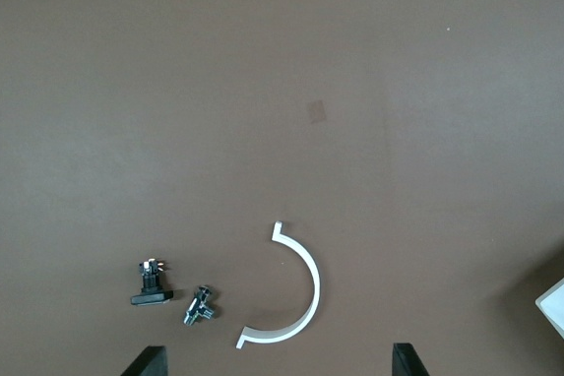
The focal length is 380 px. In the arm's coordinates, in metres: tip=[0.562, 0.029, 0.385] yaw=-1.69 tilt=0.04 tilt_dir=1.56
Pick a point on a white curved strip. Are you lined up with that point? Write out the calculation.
White curved strip: pixel (251, 335)
Spot straight below the gripper: (310, 226)
Error right in the picture ≈ -0.090 m
Error up in the picture ≈ -0.161 m
Picture right, in the arm's axes = (cos(yaw), sin(yaw)) = (cos(-1.69), sin(-1.69)) = (-0.119, -0.993)
Picture up, in the arm's axes = (-sin(yaw), cos(yaw)) = (0.993, -0.119)
Move = error right × picture right + error up × picture up = -0.090 × (-0.119, -0.993) + (-0.161) × (0.993, -0.119) = (-0.149, 0.109) m
Goal = tip + move = (0.562, 0.029) + (-0.149, 0.109) = (0.413, 0.138) m
Length of the move = √((-0.149)² + 0.109²) = 0.185 m
Lined up (within 0.02 m)? 0.185 ≥ 0.02, so no
